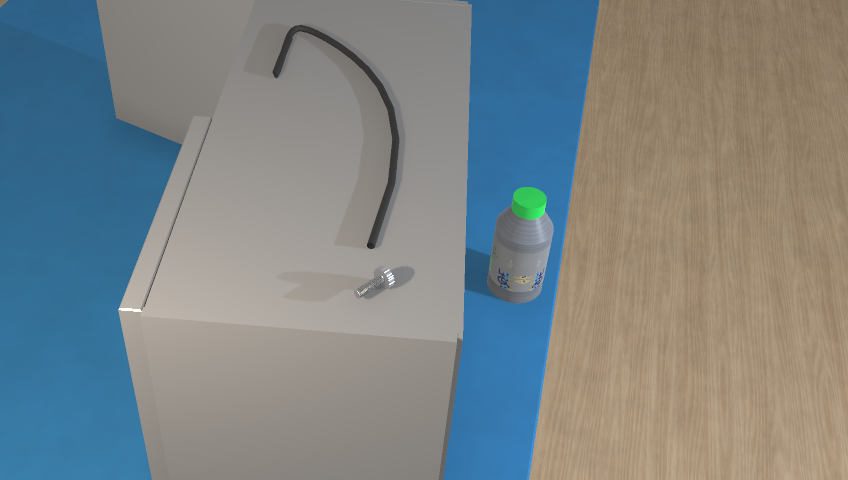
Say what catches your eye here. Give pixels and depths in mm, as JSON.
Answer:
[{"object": "bottle", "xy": [520, 247], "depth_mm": 890}]

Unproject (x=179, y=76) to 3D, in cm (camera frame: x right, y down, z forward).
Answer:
(-25.1, -16.8, 101.6)

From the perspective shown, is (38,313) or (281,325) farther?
(38,313)

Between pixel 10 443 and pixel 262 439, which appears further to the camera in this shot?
pixel 10 443

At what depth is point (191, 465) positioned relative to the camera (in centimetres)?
68.7

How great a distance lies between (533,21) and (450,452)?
718 millimetres

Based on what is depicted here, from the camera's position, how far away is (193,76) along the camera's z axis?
1.006 metres

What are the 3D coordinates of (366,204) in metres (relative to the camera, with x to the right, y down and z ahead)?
(-0.039, -0.024, 0.679)

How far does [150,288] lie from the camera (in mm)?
608

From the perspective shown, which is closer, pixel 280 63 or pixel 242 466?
pixel 242 466

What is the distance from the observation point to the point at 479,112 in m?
1.168

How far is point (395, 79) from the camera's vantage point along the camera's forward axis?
0.796 meters

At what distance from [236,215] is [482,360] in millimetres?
308

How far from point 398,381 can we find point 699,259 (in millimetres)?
1760

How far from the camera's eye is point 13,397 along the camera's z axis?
81.6 cm

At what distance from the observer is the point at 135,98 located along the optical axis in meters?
1.070

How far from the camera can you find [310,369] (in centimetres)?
61.3

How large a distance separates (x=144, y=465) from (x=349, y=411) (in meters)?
0.229
